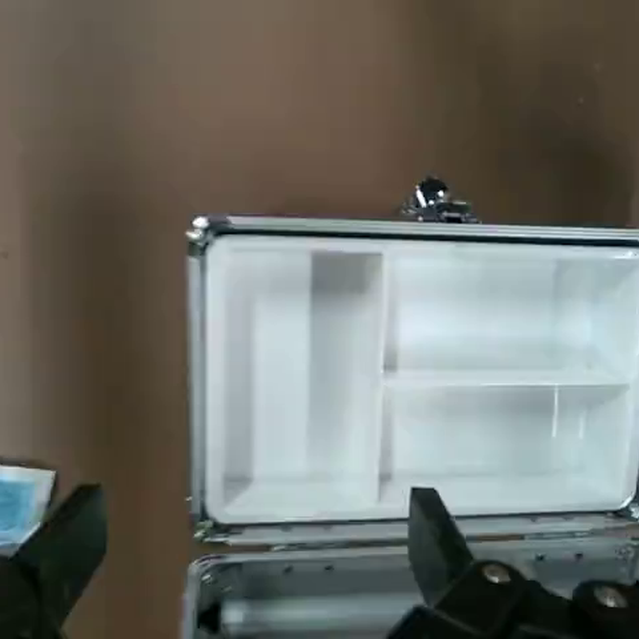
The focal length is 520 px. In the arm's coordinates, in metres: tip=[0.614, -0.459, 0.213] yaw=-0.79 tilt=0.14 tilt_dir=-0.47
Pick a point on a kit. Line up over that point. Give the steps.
Kit: at (442, 352)
Where the gripper would land: (246, 407)
Error right in the image ≈ 0.107 m
Error up in the image ≈ 0.026 m
Image right, in the arm's axes = (cos(yaw), sin(yaw)) = (cos(-0.79), sin(-0.79)) = (0.704, -0.710)
Image up, in the arm's axes = (-sin(yaw), cos(yaw)) = (0.710, 0.704)
Move = error right * image right + error up * image up = 0.107 * (0.704, -0.710) + 0.026 * (0.710, 0.704) = (0.094, -0.058) m
New position = tip + move = (0.614, -0.459) + (0.094, -0.058) = (0.708, -0.517) m
Length of the move = sqrt(0.094^2 + (-0.058)^2) = 0.110 m
Lined up already (within 0.02 m)? 0.110 >= 0.02, so no
